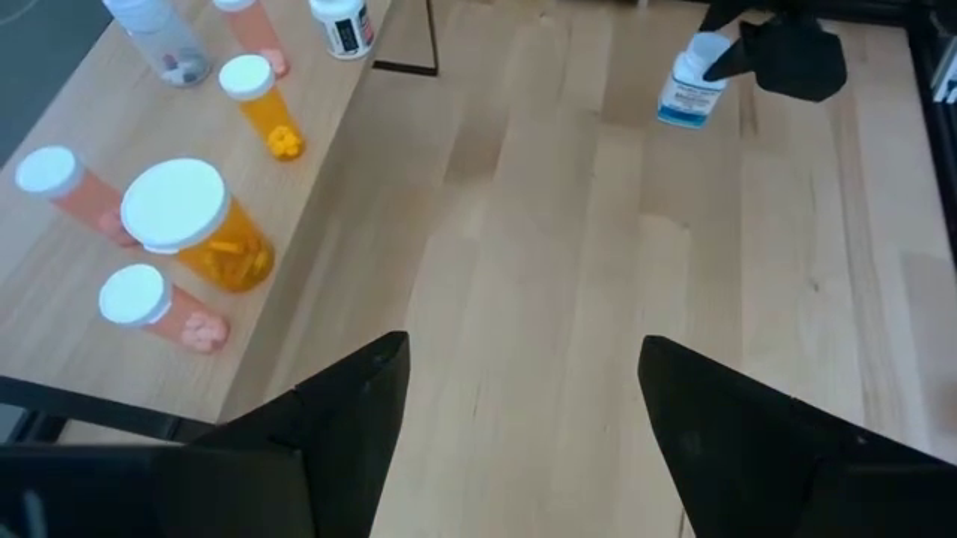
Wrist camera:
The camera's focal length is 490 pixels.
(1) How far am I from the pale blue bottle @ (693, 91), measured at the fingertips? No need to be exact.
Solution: 16 inches
